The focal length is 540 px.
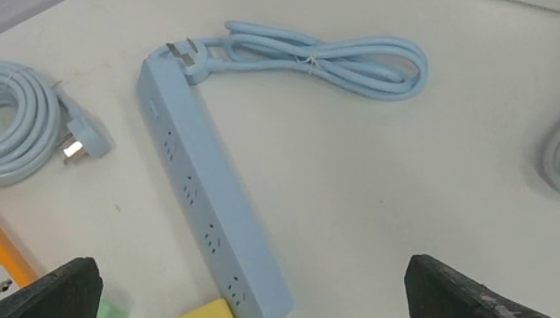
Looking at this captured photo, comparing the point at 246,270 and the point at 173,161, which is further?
the point at 173,161

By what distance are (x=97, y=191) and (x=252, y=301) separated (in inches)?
6.72

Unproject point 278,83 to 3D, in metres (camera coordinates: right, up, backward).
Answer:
(-0.002, 0.064, -0.465)

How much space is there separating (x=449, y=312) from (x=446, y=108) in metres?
0.351

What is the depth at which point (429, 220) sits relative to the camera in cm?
40.5

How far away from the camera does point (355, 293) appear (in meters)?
0.385

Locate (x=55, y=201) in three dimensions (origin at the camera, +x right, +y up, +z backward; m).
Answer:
(-0.185, -0.035, -0.430)

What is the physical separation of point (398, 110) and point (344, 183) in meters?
0.079

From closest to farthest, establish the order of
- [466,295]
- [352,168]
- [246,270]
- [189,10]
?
1. [466,295]
2. [246,270]
3. [352,168]
4. [189,10]

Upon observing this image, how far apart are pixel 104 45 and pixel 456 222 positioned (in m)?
0.344

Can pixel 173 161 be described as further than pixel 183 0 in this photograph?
No

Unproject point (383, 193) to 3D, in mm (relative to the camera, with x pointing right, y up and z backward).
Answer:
(80, -27, -416)

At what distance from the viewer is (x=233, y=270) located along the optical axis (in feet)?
1.178

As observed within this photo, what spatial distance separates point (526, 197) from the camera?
0.408 metres

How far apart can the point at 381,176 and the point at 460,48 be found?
0.451 feet

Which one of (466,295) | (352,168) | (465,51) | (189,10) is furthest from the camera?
(189,10)

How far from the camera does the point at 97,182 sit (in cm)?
43.6

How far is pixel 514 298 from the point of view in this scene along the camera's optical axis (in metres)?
0.376

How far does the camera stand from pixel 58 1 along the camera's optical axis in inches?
20.81

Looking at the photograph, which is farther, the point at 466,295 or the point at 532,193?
the point at 532,193

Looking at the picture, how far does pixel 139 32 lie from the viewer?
1.635 ft

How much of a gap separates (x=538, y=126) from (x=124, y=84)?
347mm

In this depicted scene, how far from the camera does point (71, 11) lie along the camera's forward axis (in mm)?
514
